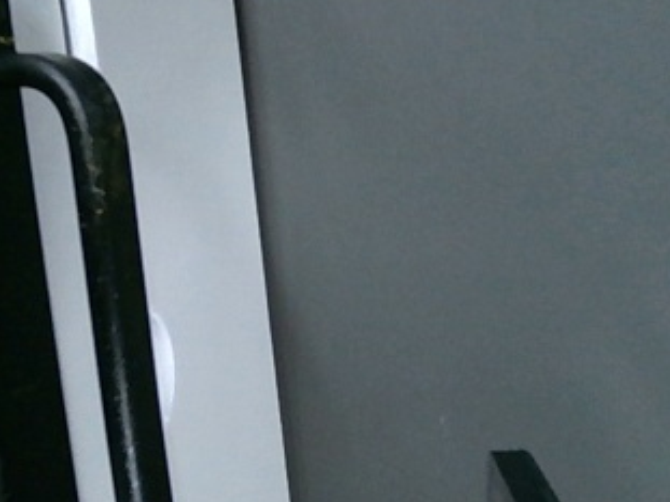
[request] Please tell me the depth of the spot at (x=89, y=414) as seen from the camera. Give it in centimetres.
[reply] 21.4 cm
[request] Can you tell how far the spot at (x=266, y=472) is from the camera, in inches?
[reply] 12.8 in
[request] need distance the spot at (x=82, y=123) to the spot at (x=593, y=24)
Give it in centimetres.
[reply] 19.1 cm
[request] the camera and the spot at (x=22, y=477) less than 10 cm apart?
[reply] no
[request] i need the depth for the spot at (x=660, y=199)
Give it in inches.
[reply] 11.4 in
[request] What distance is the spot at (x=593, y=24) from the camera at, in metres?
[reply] 0.284 m
